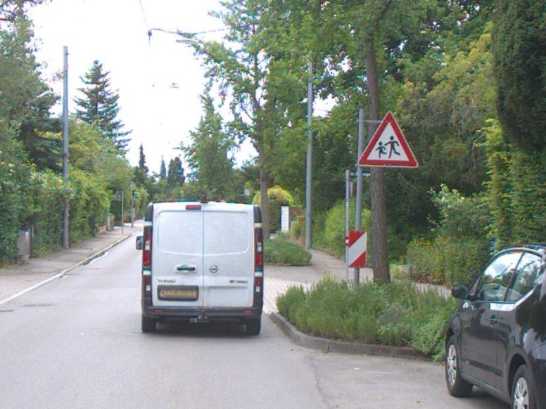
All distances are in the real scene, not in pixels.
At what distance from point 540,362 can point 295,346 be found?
23.7 feet

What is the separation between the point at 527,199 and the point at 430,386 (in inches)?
361

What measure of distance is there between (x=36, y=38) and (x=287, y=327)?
1047 inches

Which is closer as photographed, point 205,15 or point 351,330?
point 351,330

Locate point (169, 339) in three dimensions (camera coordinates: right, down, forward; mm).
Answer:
(-1476, 1841, 16152)

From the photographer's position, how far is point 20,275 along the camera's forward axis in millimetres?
34395

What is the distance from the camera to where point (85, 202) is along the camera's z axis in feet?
200

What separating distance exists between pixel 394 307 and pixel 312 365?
2.54m

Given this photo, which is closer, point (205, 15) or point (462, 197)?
point (462, 197)

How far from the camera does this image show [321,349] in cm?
1521

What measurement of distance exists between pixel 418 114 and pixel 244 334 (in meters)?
24.7

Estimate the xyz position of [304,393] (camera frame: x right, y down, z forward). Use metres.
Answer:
(0.30, 1.75, 11.05)

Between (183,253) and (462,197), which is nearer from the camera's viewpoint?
(183,253)

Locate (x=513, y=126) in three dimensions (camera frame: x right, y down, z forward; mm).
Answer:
(4111, -1270, 19749)

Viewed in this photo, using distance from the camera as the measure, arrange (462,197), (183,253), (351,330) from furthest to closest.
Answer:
(462,197)
(183,253)
(351,330)

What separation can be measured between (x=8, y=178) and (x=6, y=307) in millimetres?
13247

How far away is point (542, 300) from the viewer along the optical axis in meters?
8.64

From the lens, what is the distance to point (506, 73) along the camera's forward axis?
19.0m

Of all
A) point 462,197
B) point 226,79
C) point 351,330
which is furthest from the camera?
point 226,79

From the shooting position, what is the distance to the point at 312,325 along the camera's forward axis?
53.4ft

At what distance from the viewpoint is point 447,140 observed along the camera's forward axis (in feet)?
126

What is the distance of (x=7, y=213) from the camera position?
36308 millimetres

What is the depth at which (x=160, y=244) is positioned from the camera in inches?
642
